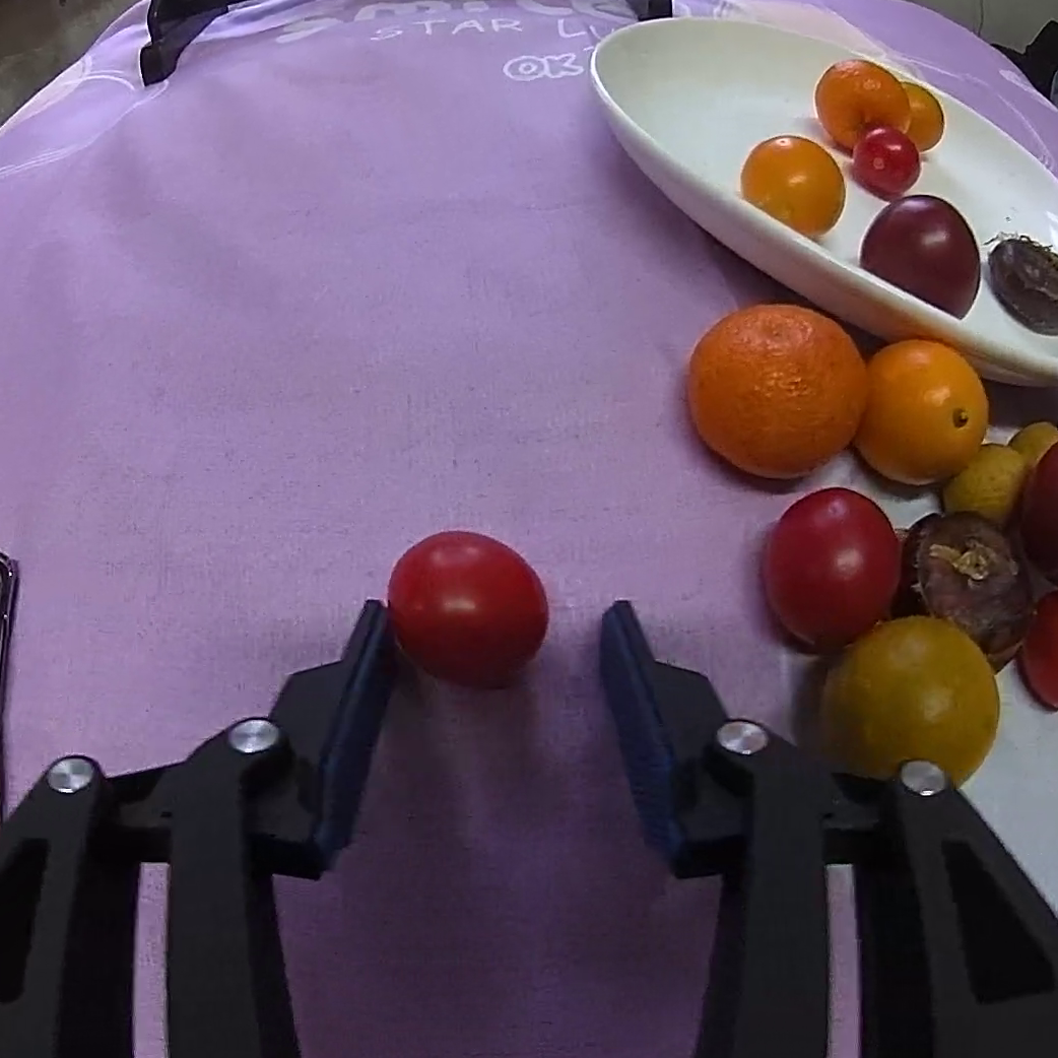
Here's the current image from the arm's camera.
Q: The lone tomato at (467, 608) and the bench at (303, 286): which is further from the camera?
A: I'd go with the bench.
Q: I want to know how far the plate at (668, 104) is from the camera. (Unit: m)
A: Roughly 0.23 metres.
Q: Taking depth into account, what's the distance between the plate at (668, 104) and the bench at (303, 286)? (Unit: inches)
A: Close to 7 inches.
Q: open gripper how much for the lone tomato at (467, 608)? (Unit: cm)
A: It measures about 3 centimetres.
